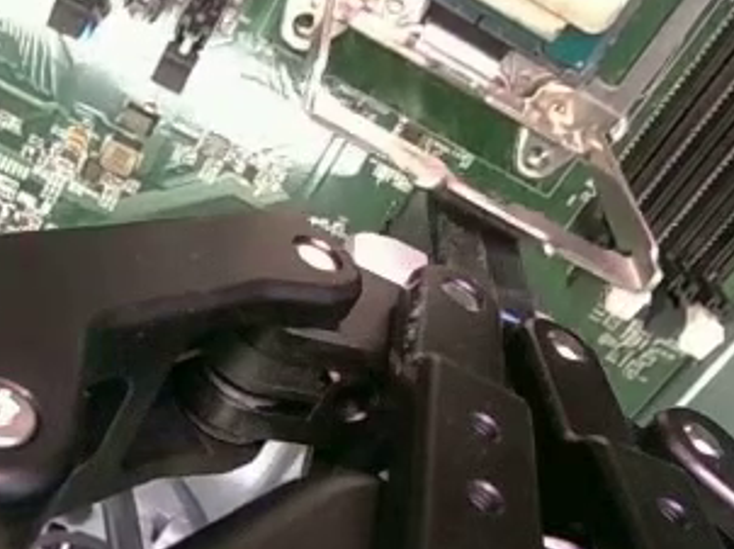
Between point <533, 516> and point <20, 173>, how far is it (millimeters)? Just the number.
161
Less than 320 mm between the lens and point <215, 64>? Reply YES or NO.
YES
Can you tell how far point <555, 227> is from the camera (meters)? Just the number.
0.201
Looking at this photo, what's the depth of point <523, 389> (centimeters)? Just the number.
12.2
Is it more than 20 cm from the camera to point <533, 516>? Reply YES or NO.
NO
